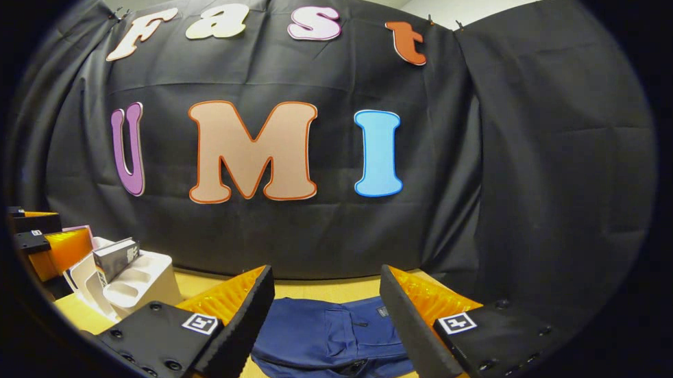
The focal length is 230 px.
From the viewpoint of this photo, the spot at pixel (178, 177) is 394 millimeters away.
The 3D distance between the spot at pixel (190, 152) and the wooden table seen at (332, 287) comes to 503 millimeters.
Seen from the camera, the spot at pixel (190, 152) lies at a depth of 390 millimeters.
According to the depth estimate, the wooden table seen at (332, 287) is 521 millimeters from the camera.
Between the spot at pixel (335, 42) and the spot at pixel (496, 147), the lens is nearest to the spot at pixel (335, 42).
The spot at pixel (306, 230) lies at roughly 498 millimeters from the camera.
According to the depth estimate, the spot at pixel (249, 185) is 439 millimeters from the camera.
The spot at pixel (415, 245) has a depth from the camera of 589 millimeters.
